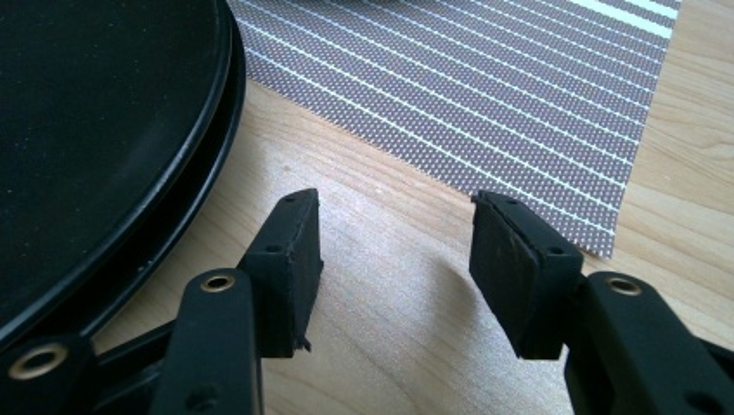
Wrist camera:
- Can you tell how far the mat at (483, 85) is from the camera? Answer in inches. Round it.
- It's 6 in away.
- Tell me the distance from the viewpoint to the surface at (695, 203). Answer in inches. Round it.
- Close to 5 in.
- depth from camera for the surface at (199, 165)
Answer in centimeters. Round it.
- The depth is 9 cm.
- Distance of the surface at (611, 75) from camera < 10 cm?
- No.
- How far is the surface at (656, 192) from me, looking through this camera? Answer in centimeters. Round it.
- The depth is 14 cm.
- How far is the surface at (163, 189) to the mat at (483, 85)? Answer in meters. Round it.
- They're about 0.13 m apart.
